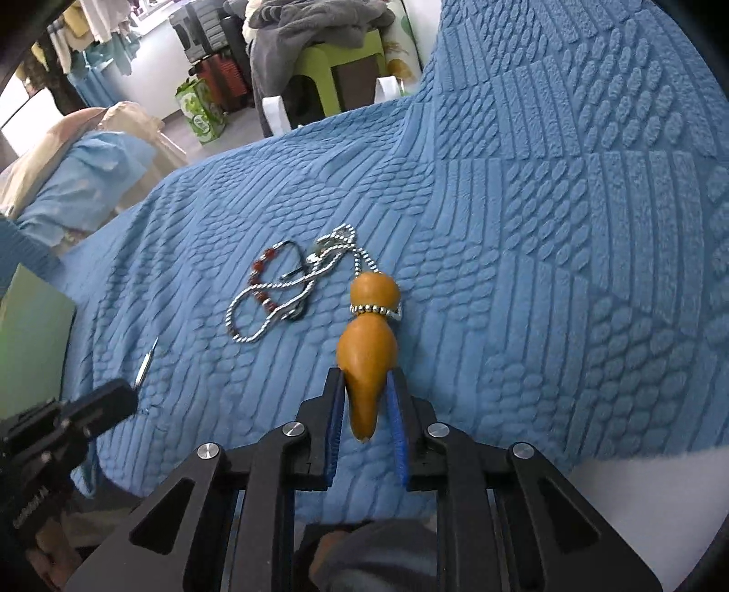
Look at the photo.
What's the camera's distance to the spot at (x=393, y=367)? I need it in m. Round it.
0.13

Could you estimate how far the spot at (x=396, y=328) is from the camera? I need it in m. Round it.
0.16

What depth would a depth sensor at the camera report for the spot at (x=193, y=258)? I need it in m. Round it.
0.20

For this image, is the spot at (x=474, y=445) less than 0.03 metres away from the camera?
No

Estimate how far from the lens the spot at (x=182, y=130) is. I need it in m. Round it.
1.35

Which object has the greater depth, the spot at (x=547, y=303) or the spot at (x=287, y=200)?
spot at (x=287, y=200)

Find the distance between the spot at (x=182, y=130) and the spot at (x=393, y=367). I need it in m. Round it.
2.12

